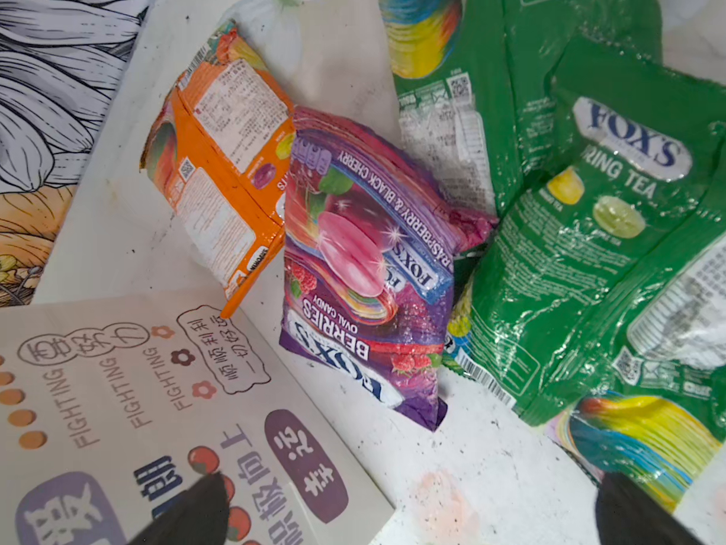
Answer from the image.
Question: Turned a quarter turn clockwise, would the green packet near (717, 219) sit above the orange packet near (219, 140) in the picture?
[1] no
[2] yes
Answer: 1

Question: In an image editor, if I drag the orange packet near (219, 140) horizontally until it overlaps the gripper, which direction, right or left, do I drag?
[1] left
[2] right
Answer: 2

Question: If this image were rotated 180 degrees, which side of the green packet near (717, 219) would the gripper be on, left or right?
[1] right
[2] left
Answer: 1

